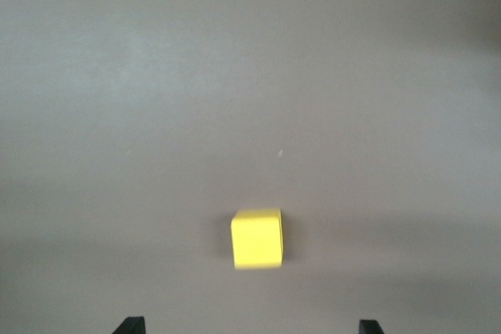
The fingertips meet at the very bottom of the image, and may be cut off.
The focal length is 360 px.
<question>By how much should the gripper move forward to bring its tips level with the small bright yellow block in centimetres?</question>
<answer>20.5 cm</answer>
